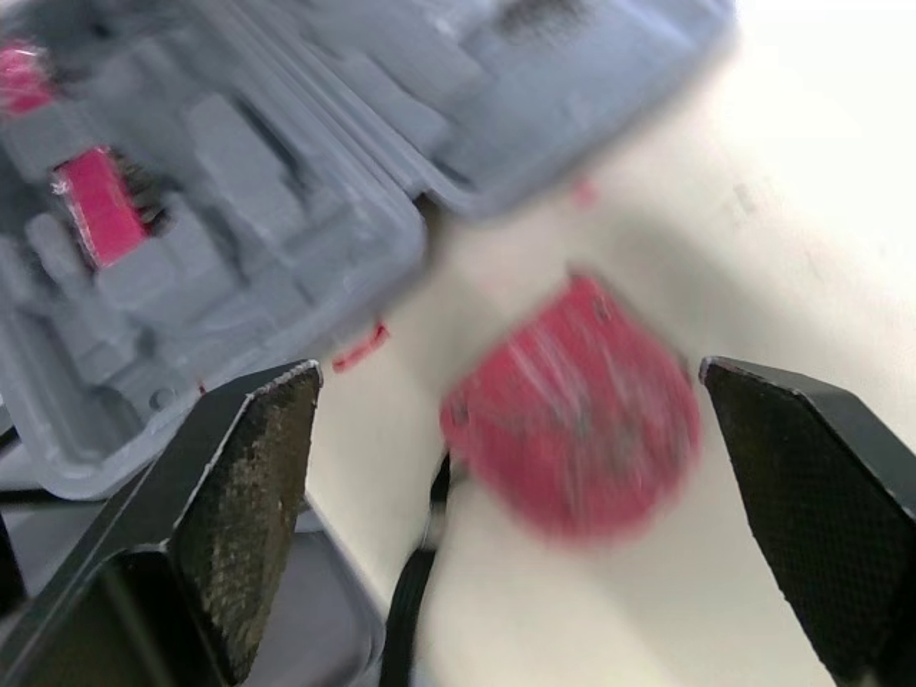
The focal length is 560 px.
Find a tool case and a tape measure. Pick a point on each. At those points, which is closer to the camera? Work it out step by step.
Tool case: pixel (216, 185), depth ~ 18.7 cm
Tape measure: pixel (573, 401), depth ~ 14.9 cm
Comparison: 14.9 < 18.7
Closer to the camera: tape measure
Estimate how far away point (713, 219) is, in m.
0.178
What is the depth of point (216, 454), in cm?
6.3
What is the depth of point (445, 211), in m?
0.182
